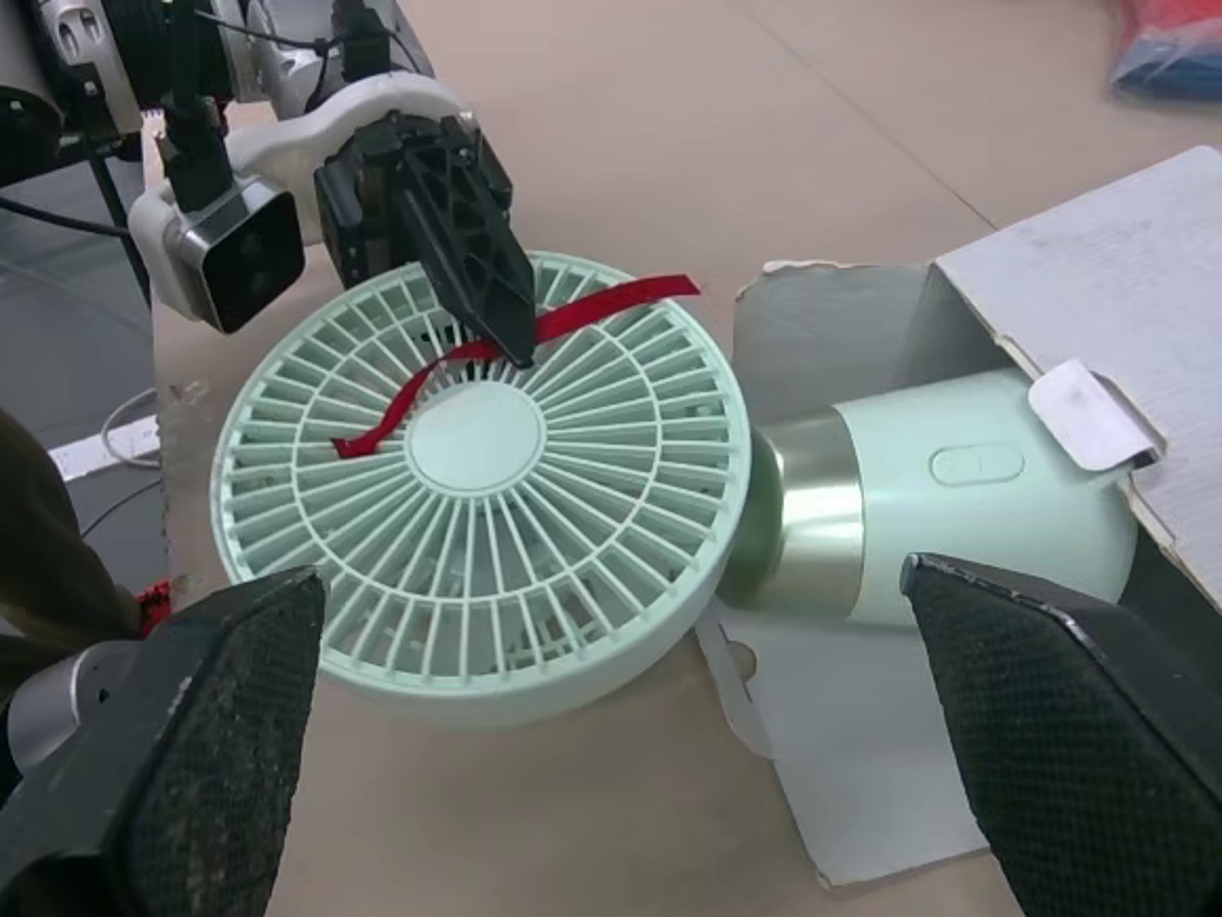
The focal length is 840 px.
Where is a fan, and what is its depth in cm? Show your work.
Location: (527, 542)
Edge pixels: (216, 464), (729, 537)
Span in the image = √((729 − 216)² + (537 − 464)²) = 518 px
Real span ≈ 13.9 cm
Distance from the camera = focal length × real span / span in the image = 840 × 13.9 / 518 = 22.5 cm
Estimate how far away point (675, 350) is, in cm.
23.5
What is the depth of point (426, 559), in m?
0.212
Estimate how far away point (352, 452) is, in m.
0.233
